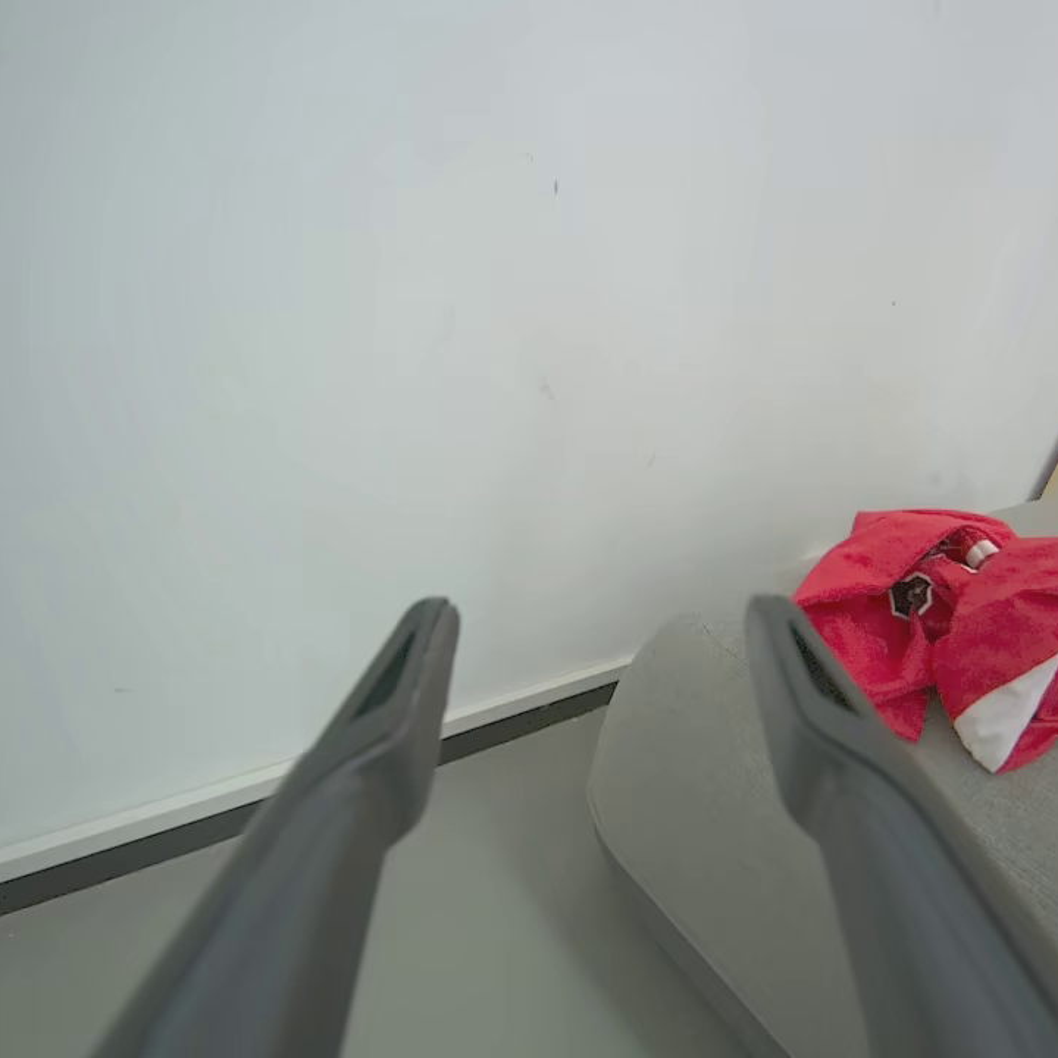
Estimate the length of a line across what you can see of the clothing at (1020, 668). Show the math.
True span: about 14.8 cm
Edges: (1000, 771), (1047, 537)
Apparent span = sqrt((1047 - 1000)^2 + (771 - 537)^2) = 239 px
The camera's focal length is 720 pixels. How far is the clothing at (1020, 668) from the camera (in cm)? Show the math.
Distance from the camera = focal length * true span / apparent span = 720 * 14.8 / 239 = 44.6 cm
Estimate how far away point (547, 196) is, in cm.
57.1
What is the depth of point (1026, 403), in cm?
126.5
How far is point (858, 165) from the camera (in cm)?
76.6
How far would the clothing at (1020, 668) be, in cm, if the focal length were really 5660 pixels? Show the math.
Distance from the camera = focal length * true span / apparent span = 5660 * 14.8 / 239 = 350.5 cm
